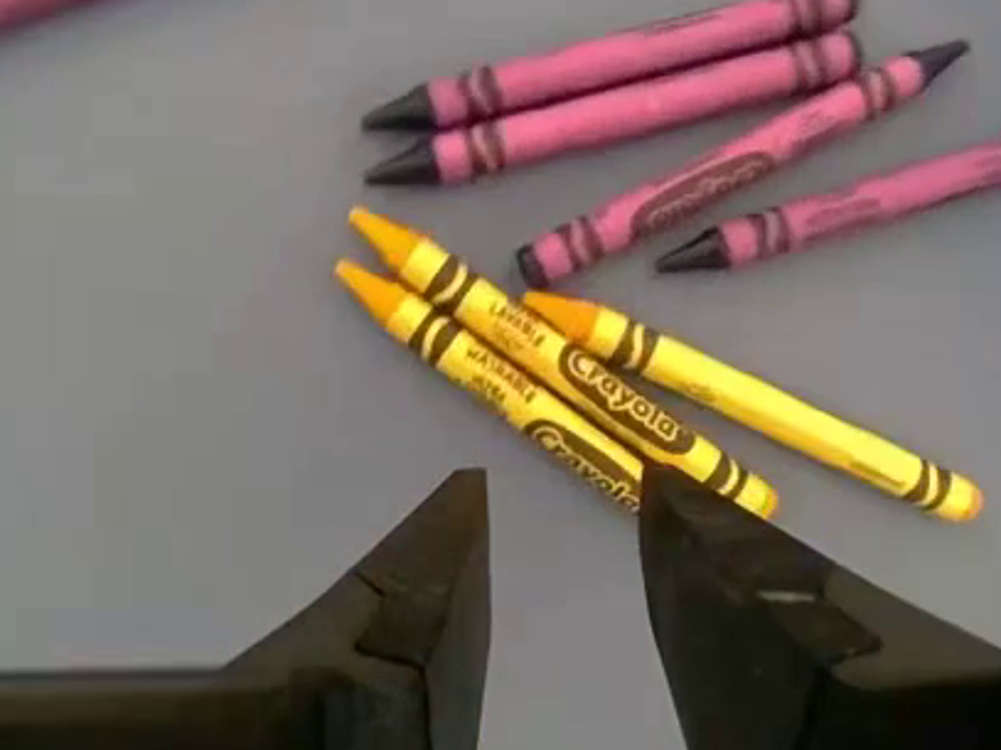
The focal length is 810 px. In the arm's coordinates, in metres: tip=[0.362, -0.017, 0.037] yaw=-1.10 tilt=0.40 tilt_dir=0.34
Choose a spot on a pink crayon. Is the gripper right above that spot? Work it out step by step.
Pink crayon: at (670, 197)
Going straight down, the gripper lands at: (525, 485)
Offset right in the picture ≈ 0.025 m
Offset up in the picture ≈ 0.052 m
Picture right, in the arm's axes = (cos(yaw), sin(yaw)) = (cos(-1.10), sin(-1.10)) = (0.454, -0.891)
Picture up, in the arm's axes = (-sin(yaw), cos(yaw)) = (0.891, 0.454)
Move = offset right · picture right + offset up · picture up = 0.025 · (0.454, -0.891) + 0.052 · (0.891, 0.454) = (0.058, 0.001) m
Goal = tip + move = (0.362, -0.017) + (0.058, 0.001) = (0.420, -0.016) m
Distance to move = √(0.058² + 0.001²) = 0.058 m
Lined up (within 0.02 m)? 0.058 ≥ 0.02, so no
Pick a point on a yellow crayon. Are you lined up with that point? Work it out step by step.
Yellow crayon: at (429, 269)
Going straight down, the gripper lands at: (525, 485)
Offset right in the picture ≈ -0.019 m
Offset up in the picture ≈ 0.039 m
Picture right, in the arm's axes = (cos(yaw), sin(yaw)) = (cos(-1.10), sin(-1.10)) = (0.454, -0.891)
Picture up, in the arm's axes = (-sin(yaw), cos(yaw)) = (0.891, 0.454)
Move = offset right · picture right + offset up · picture up = -0.019 · (0.454, -0.891) + 0.039 · (0.891, 0.454) = (0.026, 0.035) m
Goal = tip + move = (0.362, -0.017) + (0.026, 0.035) = (0.388, 0.018) m
Distance to move = √(0.026² + 0.035²) = 0.044 m
Lined up (within 0.02 m)? 0.044 ≥ 0.02, so no
